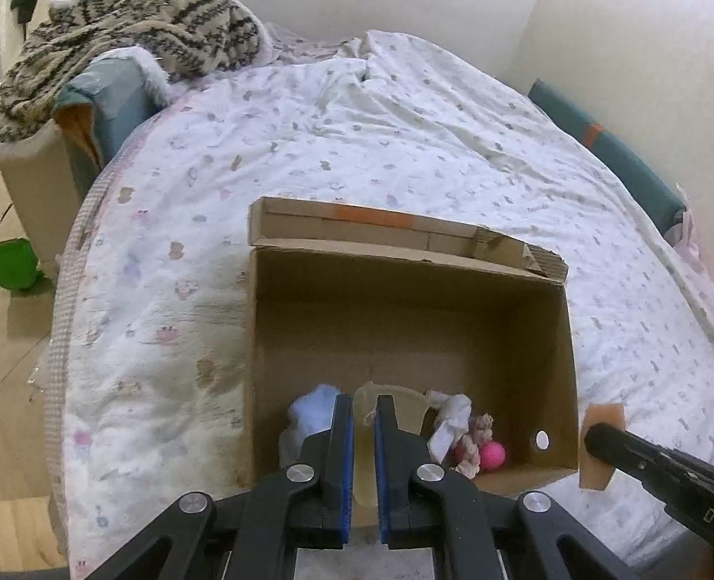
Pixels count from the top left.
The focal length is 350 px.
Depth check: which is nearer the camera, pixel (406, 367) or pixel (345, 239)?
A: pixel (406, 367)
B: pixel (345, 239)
A
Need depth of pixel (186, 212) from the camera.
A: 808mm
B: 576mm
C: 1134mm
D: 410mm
D
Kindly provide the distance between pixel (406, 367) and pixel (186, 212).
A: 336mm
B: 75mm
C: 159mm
A
